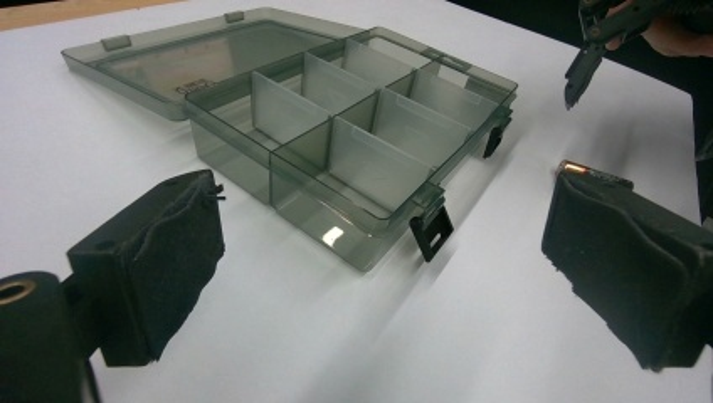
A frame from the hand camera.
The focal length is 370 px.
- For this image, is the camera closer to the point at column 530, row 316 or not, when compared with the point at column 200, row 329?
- No.
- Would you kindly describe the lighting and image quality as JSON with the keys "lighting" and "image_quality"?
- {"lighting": "dim indoor light with soft shadows", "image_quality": "slightly soft and grainy, but objects are recognizable"}
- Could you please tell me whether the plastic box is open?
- Yes, it is open.
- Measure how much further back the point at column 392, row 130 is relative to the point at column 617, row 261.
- 17.0 centimetres.
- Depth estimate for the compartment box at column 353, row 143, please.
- 20.2 centimetres.
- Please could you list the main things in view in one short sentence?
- There is a tinted plastic compartment box, a battery, black gripper fingers, and part of a hand with a dark tool at a white table.
